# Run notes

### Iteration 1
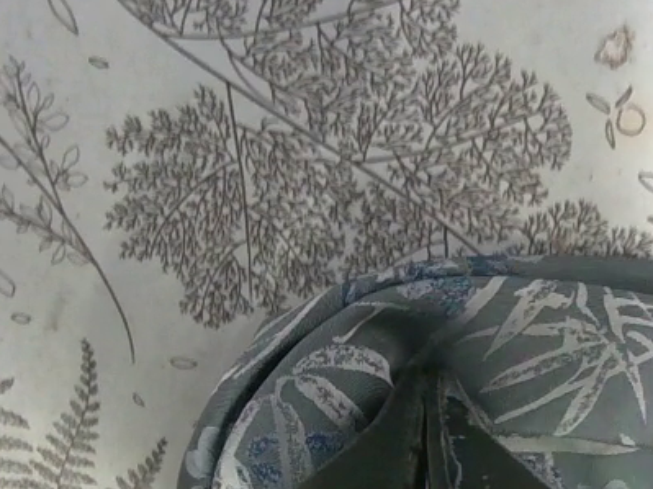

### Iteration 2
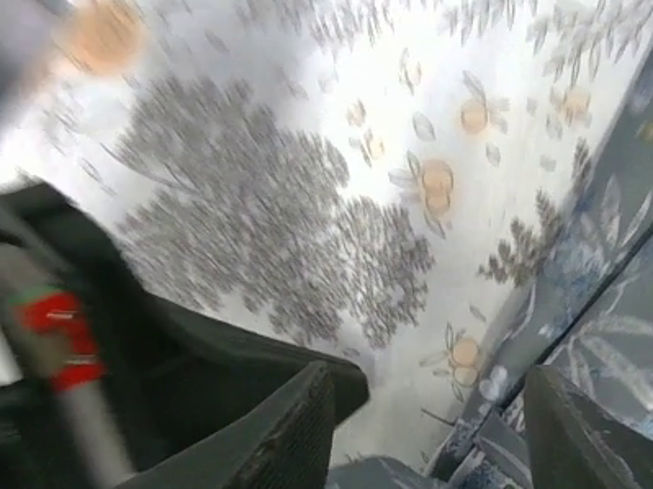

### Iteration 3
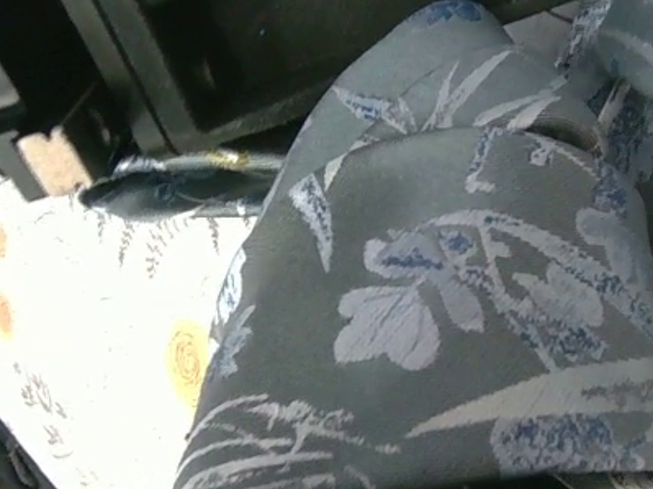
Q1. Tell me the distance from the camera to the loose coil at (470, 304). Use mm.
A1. 75 millimeters

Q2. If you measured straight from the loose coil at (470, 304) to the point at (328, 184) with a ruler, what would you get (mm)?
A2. 26 millimeters

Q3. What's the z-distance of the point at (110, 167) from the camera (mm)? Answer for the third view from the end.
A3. 155 millimeters

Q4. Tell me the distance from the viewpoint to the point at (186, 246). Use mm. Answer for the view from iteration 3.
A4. 249 millimeters

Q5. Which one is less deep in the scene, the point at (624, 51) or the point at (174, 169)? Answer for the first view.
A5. the point at (624, 51)

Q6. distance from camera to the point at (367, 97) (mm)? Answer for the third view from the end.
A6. 142 millimeters

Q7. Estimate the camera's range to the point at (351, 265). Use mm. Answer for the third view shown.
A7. 81 millimeters

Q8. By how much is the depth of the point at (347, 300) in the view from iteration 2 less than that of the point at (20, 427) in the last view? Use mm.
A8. 131 millimeters

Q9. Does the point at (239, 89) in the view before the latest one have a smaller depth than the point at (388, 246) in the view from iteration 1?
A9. no

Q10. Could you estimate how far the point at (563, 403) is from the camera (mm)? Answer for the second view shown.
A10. 110 millimeters

